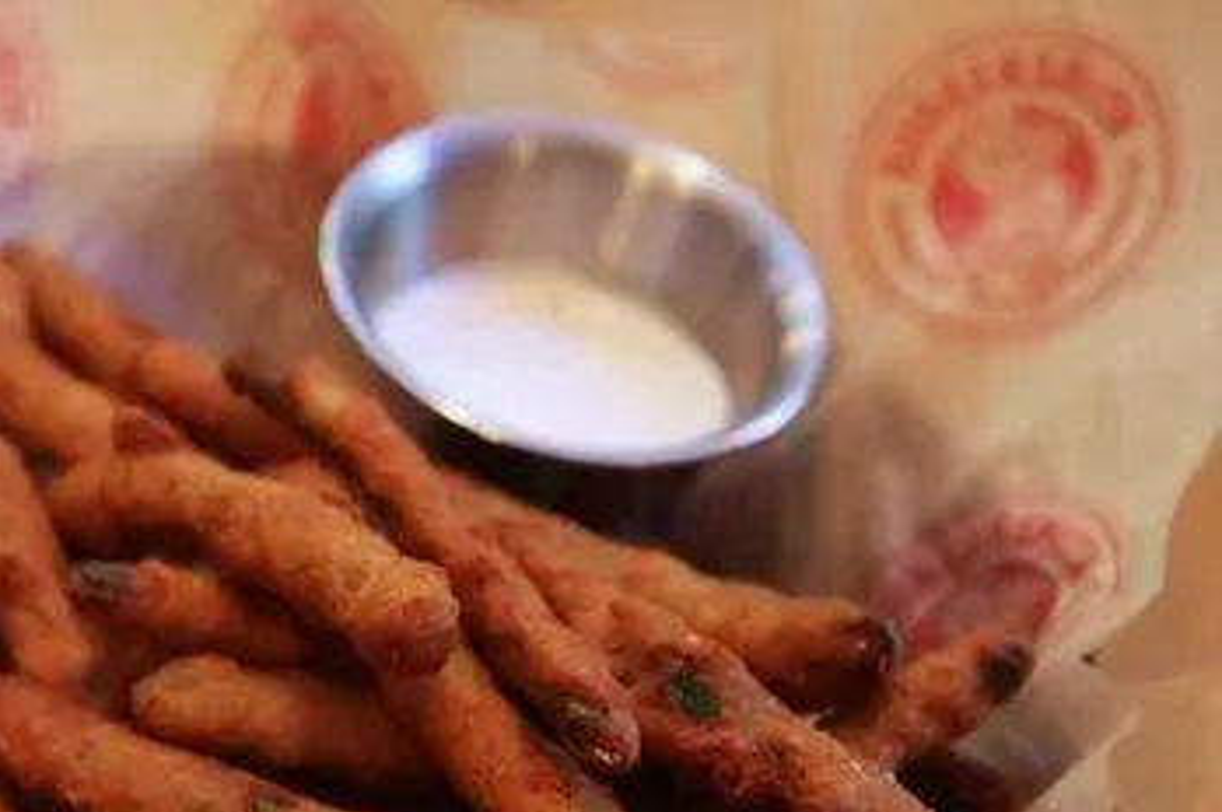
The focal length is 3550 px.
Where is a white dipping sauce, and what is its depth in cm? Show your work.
Pixel: (554, 358)
Edges: (379, 309), (733, 411)
Size in the image = sqrt((733 - 379)^2 + (411 - 309)^2) = 368 px
Actual size: about 4.9 cm
Distance from the camera = focal length * actual size / size in the image = 3550 * 4.9 / 368 = 47.3 cm
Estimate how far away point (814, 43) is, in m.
0.479
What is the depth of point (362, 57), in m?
0.483
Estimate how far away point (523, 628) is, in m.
0.370
